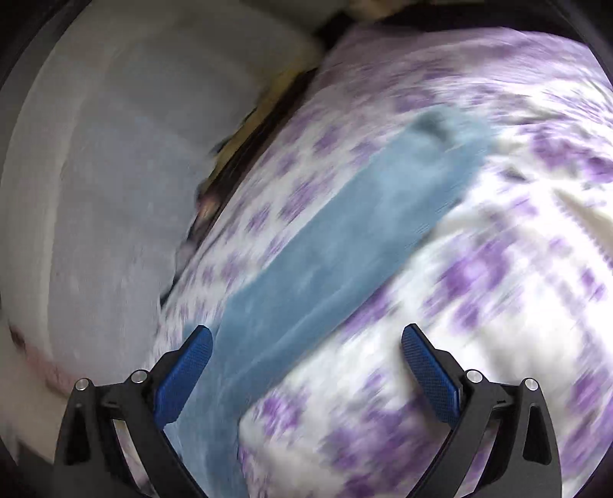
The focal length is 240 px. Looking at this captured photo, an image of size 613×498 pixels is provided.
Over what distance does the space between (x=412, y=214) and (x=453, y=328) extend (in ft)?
0.23

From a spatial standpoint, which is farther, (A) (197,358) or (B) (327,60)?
(B) (327,60)

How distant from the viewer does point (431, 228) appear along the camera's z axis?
0.12 metres

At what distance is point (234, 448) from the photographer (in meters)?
0.14

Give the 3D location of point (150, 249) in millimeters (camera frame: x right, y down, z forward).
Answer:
(-501, -38, 629)

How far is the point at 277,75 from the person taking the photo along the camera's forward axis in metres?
0.45

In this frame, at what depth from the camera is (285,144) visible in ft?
1.17

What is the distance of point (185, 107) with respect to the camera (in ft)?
1.40

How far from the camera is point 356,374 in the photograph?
0.349ft

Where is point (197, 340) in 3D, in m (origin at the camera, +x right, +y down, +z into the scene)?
(-0.051, 0.036, 0.095)

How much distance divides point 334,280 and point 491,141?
140mm

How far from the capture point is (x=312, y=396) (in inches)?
4.65

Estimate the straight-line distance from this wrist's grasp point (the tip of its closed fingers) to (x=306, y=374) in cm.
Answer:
3.2

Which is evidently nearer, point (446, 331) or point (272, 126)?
point (446, 331)

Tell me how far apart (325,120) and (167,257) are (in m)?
0.63

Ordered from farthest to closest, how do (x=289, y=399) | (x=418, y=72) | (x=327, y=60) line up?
(x=327, y=60) → (x=418, y=72) → (x=289, y=399)

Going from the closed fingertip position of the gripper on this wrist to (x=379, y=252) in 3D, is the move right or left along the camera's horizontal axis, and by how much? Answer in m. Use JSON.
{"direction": "right", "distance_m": 0.040}

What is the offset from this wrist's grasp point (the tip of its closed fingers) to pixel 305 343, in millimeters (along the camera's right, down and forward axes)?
(-3, 16, 14)

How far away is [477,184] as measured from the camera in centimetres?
10.1

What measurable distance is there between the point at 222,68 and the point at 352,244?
57.7 centimetres

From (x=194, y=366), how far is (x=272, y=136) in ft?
1.89

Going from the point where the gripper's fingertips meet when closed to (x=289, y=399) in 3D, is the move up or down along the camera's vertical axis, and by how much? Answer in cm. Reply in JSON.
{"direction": "down", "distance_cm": 4.9}

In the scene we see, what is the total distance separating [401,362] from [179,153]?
0.63m

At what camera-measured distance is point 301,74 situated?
45.9 centimetres

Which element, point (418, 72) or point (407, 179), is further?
point (418, 72)

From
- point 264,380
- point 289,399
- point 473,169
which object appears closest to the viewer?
point 473,169

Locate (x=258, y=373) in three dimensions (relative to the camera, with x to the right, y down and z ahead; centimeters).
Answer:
(-3.7, 8.4, 16.0)
